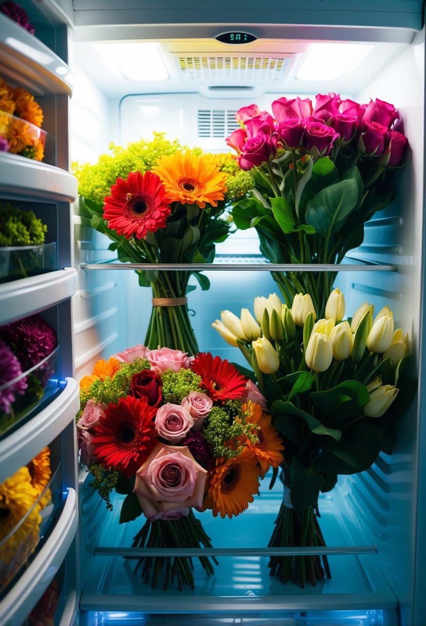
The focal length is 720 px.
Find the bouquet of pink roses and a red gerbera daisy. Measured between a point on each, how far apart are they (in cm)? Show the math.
Bouquet of pink roses: pixel (174, 446), depth ≈ 96.4 cm
Red gerbera daisy: pixel (125, 435), depth ≈ 98.9 cm
Difference across the image ≈ 6.9 cm
Depth difference = 98.9 - 96.4 = 2.5 cm
Distance = √(difference across the image² + depth difference²) = √(6.9² + 2.5²) = 7.3 cm
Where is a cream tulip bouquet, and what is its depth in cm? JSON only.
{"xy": [322, 403], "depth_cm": 101.3}
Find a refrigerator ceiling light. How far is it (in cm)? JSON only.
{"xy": [331, 61], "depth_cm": 114.1}
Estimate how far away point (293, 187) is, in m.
1.054
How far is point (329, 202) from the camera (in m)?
1.009
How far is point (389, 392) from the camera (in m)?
0.983
